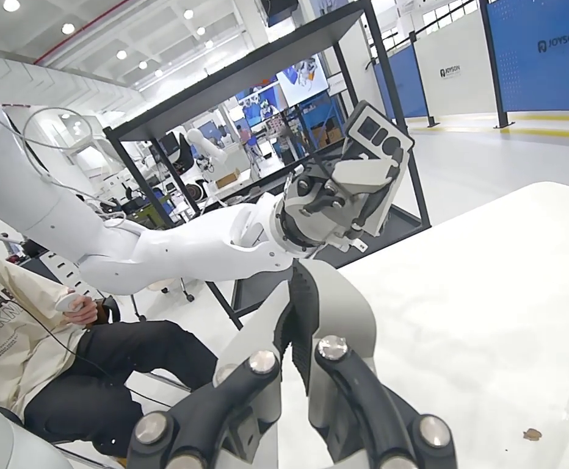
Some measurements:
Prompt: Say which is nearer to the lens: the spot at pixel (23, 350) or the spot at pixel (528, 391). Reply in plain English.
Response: I'd say the spot at pixel (528, 391).

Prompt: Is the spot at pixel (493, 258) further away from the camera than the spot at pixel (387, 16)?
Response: nope

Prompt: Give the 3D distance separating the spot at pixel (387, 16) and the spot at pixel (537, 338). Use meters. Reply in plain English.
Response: Looks like 4.339 meters.

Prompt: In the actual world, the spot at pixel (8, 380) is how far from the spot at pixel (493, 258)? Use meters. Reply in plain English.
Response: Around 0.980 meters, point to point.

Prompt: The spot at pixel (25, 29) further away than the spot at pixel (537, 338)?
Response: yep

